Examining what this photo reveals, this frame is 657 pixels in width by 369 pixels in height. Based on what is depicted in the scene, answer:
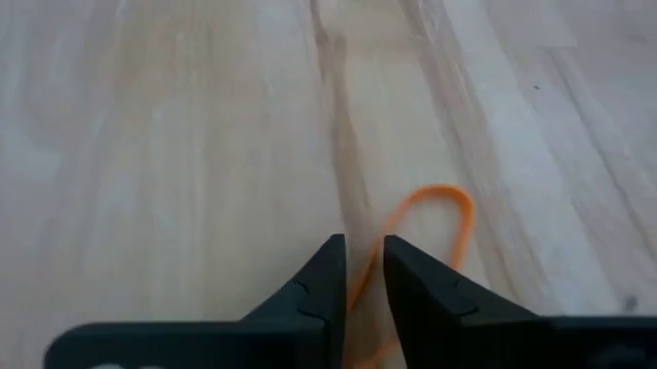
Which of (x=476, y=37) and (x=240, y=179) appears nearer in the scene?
(x=240, y=179)

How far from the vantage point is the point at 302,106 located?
13.0 centimetres

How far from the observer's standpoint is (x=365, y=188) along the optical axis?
0.121m

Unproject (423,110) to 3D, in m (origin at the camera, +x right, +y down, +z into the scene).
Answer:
(0.038, -0.032, 0.135)

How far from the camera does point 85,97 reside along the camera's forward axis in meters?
0.120

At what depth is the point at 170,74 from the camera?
5.09 inches

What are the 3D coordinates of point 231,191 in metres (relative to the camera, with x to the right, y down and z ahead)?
(-0.035, 0.001, 0.116)

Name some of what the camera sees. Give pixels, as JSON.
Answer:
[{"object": "thin orange rubber band", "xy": [436, 221]}]

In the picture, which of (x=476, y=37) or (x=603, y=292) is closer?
(x=603, y=292)

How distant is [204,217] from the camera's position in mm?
113

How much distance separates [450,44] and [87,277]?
0.167 m

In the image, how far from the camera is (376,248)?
113 mm

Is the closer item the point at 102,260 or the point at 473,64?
the point at 102,260

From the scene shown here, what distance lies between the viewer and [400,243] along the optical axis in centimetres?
9.6

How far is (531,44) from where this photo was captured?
0.155 metres

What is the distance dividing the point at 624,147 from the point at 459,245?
0.089 meters

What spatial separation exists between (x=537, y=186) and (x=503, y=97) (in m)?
0.041
